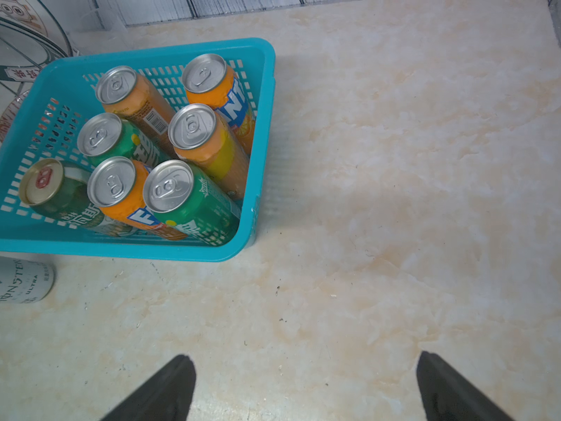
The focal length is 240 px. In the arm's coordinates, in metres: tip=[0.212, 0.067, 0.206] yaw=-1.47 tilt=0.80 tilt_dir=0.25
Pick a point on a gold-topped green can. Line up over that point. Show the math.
Gold-topped green can: pixel (44, 182)
Spot straight below the gripper: (332, 325)
Gap right in the picture ≈ -0.309 m
Gap up in the picture ≈ 0.140 m
Picture right, in the arm's axes = (cos(yaw), sin(yaw)) = (cos(-1.47), sin(-1.47)) = (0.101, -0.995)
Picture up, in the arm's axes = (-sin(yaw), cos(yaw)) = (0.995, 0.101)
Move = gap right × picture right + gap up × picture up = -0.309 × (0.101, -0.995) + 0.140 × (0.995, 0.101) = (0.108, 0.322) m
Target = tip + move = (0.212, 0.067) + (0.108, 0.322) = (0.320, 0.389) m
Length of the move = √(0.108² + 0.322²) = 0.340 m
Lined up before moving (within 0.02 m)? 0.340 ≥ 0.02, so no
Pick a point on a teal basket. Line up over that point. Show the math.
Teal basket: pixel (120, 252)
Spot straight below the gripper: (332, 325)
Gap right in the picture ≈ -0.203 m
Gap up in the picture ≈ 0.066 m
Picture right, in the arm's axes = (cos(yaw), sin(yaw)) = (cos(-1.47), sin(-1.47)) = (0.101, -0.995)
Picture up, in the arm's axes = (-sin(yaw), cos(yaw)) = (0.995, 0.101)
Move = gap right × picture right + gap up × picture up = -0.203 × (0.101, -0.995) + 0.066 × (0.995, 0.101) = (0.045, 0.209) m
Target = tip + move = (0.212, 0.067) + (0.045, 0.209) = (0.257, 0.276) m
Length of the move = √(0.045² + 0.209²) = 0.214 m
Lined up before moving (within 0.02 m)? 0.214 ≥ 0.02, so no
